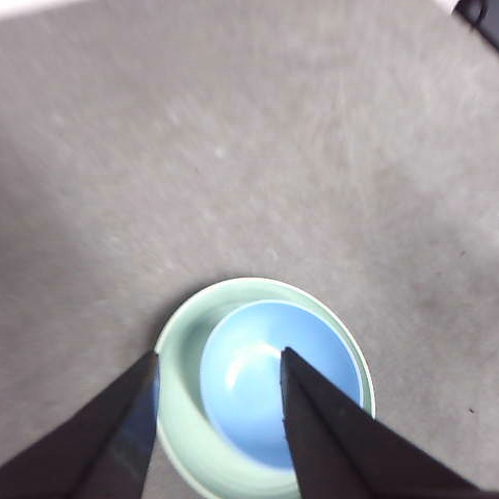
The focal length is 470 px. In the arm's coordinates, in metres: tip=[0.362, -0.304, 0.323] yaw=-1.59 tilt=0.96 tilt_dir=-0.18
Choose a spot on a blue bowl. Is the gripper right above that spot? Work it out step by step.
Blue bowl: pixel (240, 363)
Where the gripper would land: (144, 497)
Gap right in the picture ~ 0.076 m
Gap up in the picture ~ 0.106 m
Picture right, in the arm's axes = (cos(yaw), sin(yaw)) = (cos(-1.59), sin(-1.59)) = (-0.019, -1.000)
Picture up, in the arm's axes = (-sin(yaw), cos(yaw)) = (1.000, -0.019)
Move = gap right * picture right + gap up * picture up = 0.076 * (-0.019, -1.000) + 0.106 * (1.000, -0.019) = (0.105, -0.078) m
New position = tip + move = (0.362, -0.304) + (0.105, -0.078) = (0.467, -0.382) m
Length of the move = sqrt(0.105**2 + (-0.078)**2) = 0.131 m
Lined up (within 0.02 m)? 0.131 >= 0.02, so no
